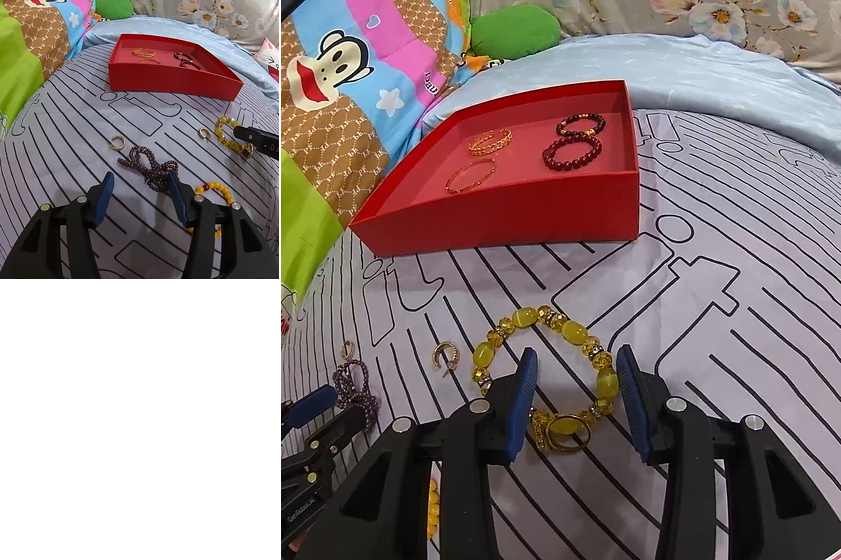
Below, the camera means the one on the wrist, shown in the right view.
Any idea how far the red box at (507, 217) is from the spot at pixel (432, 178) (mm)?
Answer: approx. 201 millimetres
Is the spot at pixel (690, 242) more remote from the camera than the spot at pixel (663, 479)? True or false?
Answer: true
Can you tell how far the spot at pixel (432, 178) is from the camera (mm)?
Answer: approx. 286 millimetres
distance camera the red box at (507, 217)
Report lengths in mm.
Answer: approx. 158 millimetres
